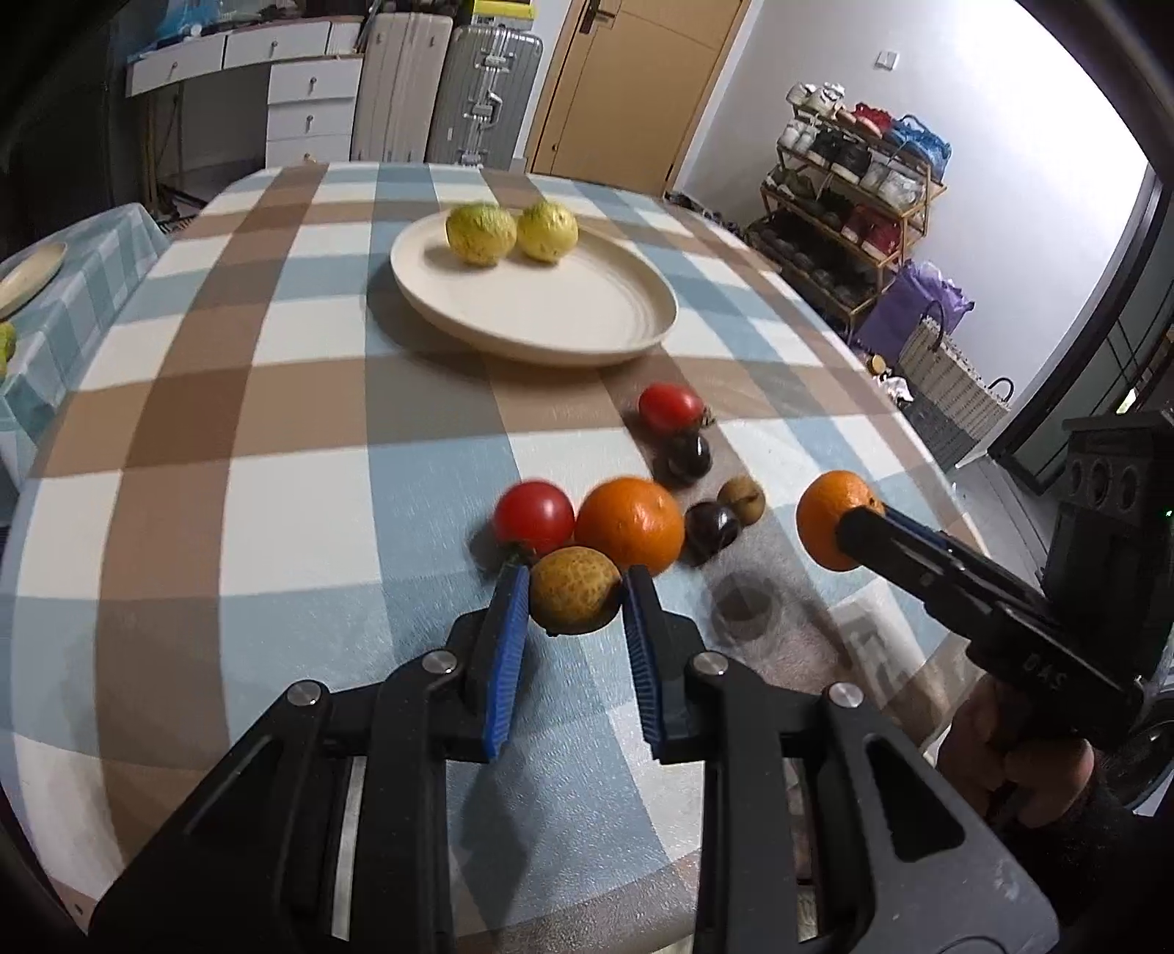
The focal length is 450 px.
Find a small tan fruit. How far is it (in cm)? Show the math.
Location: (574, 589)
Endpoints: (575, 546), (575, 635)
Apparent size = 635 - 546 = 89 px
Physical size ≈ 2.6 cm
Depth = focal length × physical size / apparent size = 450 × 2.6 / 89 = 13.1 cm
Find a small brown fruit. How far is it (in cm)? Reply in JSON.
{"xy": [743, 500], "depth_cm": 20.0}
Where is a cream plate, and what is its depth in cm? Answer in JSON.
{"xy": [558, 309], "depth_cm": 29.6}
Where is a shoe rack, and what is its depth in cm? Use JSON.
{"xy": [852, 213], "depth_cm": 125.0}
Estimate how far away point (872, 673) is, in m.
0.179
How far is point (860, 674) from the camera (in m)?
0.177
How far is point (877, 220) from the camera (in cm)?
117.2
